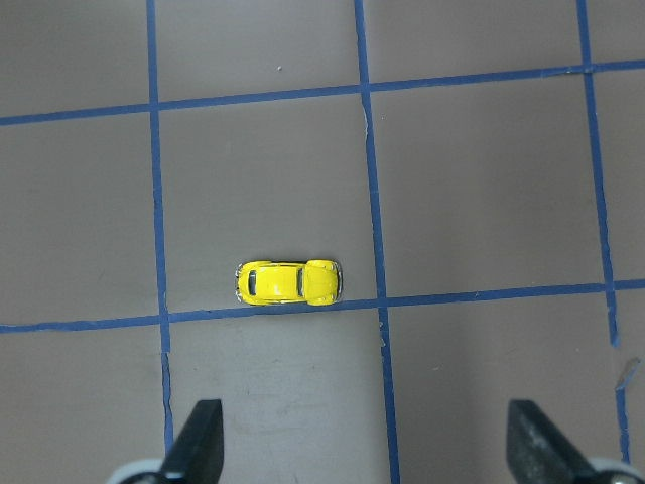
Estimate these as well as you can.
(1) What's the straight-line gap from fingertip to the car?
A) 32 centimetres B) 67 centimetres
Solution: A)
